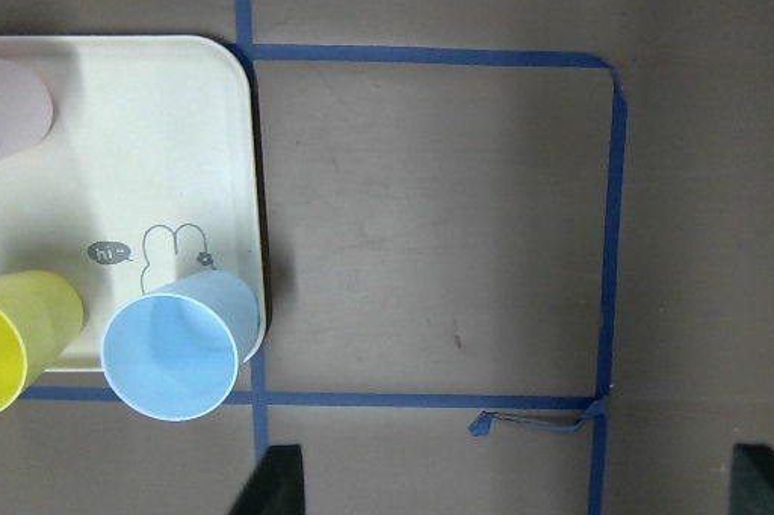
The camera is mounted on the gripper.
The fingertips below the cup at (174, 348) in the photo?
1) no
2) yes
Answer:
2
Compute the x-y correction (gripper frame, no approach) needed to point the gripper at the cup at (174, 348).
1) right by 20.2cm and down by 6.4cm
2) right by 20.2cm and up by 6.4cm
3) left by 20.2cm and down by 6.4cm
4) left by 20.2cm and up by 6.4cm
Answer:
3
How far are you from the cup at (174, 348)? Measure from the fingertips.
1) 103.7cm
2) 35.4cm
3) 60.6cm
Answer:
2
